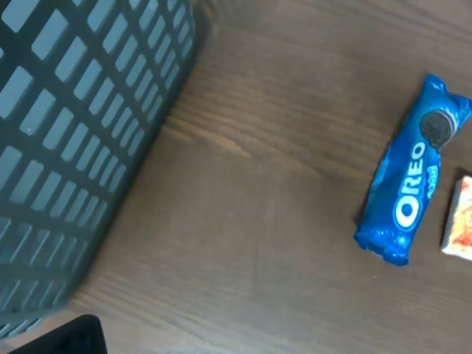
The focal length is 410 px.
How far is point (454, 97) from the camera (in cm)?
41.4
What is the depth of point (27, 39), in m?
0.20
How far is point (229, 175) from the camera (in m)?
0.41
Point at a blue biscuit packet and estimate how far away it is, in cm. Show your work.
Pixel: (405, 180)
Opposite edges: (384, 156), (437, 180)
Apparent size = sqrt((437 - 384)**2 + (180 - 156)**2) = 58 px
Actual size ~ 5.6 cm
Depth = focal length * actual size / apparent size = 410 * 5.6 / 58 = 39.6 cm
